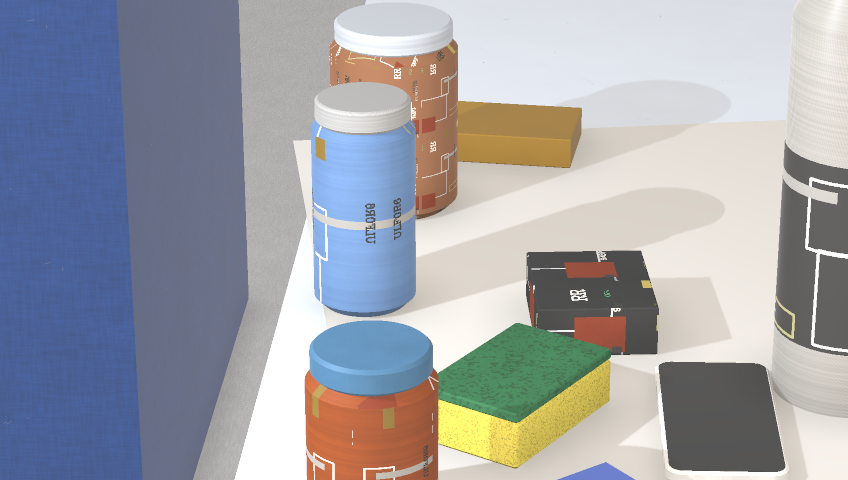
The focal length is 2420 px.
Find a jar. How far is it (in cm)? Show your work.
Position in the image: (363, 199)
Endpoints: (312, 200), (415, 198)
Size in the image = sqrt((415 - 312)^2 + (200 - 198)^2) = 103 px
Actual size: about 6.5 cm
Distance = focal length * actual size / size in the image = 2420 * 6.5 / 103 = 152.7 cm
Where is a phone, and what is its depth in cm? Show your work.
Position in the image: (719, 422)
Endpoints: (659, 421), (778, 421)
Size in the image = 778 - 659 = 119 px
Actual size: about 6.8 cm
Distance = focal length * actual size / size in the image = 2420 * 6.8 / 119 = 138.3 cm
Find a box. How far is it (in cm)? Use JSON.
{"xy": [518, 134], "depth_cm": 178.6}
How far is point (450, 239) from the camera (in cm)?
166.0
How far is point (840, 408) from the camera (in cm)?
141.0
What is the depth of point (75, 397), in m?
2.500
